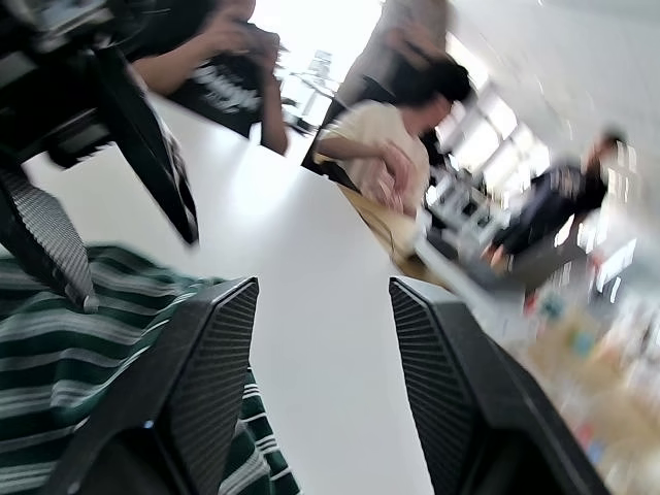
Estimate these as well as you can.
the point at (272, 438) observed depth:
8in
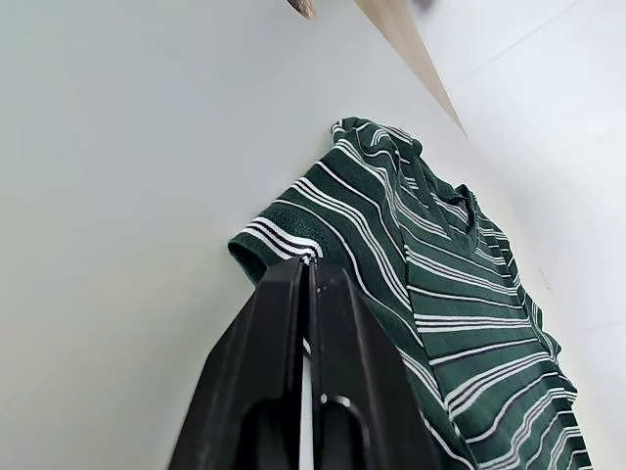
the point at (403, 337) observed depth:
6in
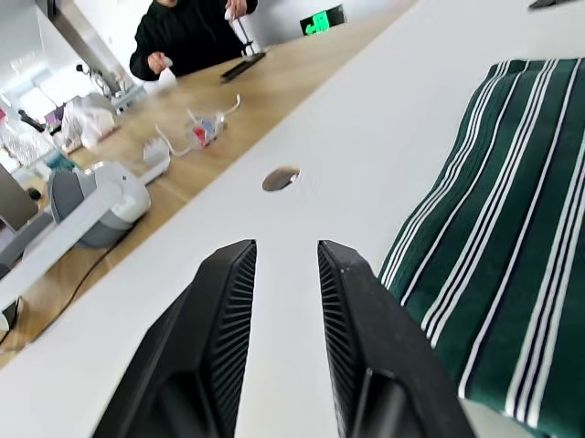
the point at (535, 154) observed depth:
8in
